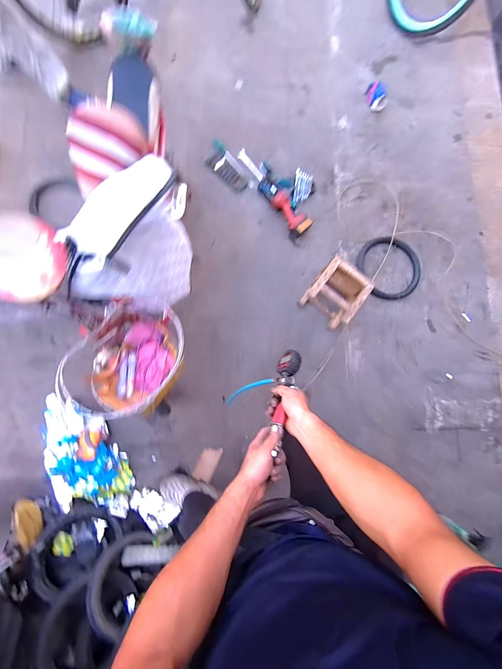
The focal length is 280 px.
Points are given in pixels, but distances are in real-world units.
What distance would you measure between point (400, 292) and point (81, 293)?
1.565m

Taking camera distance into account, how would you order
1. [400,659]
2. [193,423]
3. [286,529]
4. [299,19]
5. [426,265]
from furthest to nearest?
1. [299,19]
2. [426,265]
3. [193,423]
4. [286,529]
5. [400,659]

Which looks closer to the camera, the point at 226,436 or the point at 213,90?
the point at 226,436

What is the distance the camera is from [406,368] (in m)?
1.567

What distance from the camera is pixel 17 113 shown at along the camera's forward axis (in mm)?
1531

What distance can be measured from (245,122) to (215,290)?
1150 millimetres

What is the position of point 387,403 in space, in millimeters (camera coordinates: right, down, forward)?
(753, 382, 1533)

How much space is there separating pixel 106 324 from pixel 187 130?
145.7cm

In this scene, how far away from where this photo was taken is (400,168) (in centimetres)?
171.0

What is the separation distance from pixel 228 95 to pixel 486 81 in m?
1.656

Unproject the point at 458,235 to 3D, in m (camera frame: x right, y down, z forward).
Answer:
(1.315, -0.629, 1.758)

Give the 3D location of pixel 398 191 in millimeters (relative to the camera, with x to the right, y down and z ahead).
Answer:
(881, -855, 1657)

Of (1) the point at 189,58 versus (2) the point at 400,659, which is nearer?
(2) the point at 400,659

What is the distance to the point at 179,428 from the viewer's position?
54.08 inches

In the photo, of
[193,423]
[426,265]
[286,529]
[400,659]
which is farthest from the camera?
[426,265]

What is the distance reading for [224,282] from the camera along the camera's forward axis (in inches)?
61.49

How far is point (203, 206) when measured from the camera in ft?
5.205

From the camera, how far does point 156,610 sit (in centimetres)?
36.6

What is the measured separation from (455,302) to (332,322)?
0.750m

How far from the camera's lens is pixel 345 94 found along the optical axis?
1747 mm

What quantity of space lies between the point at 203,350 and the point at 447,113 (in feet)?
7.122

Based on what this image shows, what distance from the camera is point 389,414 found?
1534 mm

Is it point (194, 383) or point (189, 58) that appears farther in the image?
point (189, 58)
